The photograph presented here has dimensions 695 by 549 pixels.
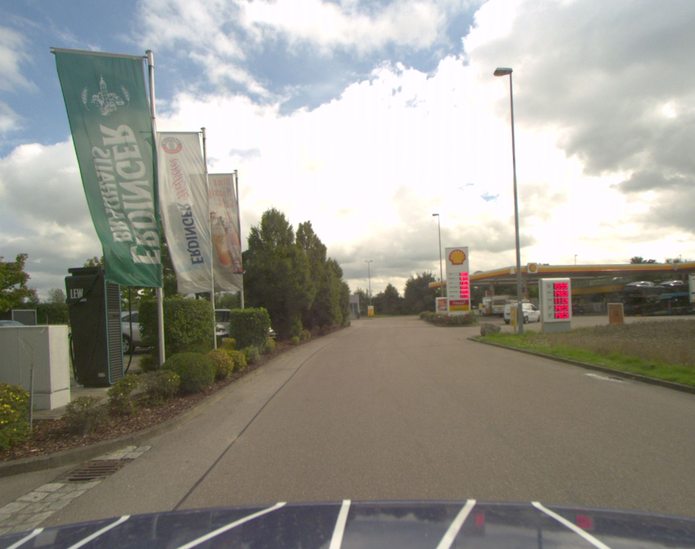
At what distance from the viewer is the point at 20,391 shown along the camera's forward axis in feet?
17.8

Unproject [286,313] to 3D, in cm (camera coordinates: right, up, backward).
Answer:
(-270, -176, -1623)

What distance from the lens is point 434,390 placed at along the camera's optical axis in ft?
23.8

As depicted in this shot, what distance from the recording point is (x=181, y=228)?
9959mm

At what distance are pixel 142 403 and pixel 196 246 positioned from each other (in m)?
4.84

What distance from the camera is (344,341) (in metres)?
19.4

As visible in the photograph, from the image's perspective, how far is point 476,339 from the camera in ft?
55.8

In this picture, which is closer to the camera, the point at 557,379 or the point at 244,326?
the point at 557,379

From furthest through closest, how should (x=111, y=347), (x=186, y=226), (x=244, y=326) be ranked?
(x=244, y=326), (x=186, y=226), (x=111, y=347)

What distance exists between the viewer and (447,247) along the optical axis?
34367 millimetres

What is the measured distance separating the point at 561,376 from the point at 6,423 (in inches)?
389

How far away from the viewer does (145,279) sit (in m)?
7.03

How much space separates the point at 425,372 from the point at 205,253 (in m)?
6.73

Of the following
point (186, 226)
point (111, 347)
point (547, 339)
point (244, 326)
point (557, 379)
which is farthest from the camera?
point (547, 339)

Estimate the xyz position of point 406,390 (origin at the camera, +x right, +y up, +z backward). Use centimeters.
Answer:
(121, -239, -740)

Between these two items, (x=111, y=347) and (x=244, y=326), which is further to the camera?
(x=244, y=326)

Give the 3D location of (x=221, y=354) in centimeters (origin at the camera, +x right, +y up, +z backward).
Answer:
(-351, -222, -1005)

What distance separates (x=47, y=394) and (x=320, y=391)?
4556 mm

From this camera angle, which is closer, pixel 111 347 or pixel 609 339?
pixel 111 347

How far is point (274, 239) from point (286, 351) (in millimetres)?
4875

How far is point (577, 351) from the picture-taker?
38.1 ft

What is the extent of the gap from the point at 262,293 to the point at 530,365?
34.2 ft

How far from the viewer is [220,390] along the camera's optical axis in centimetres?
733
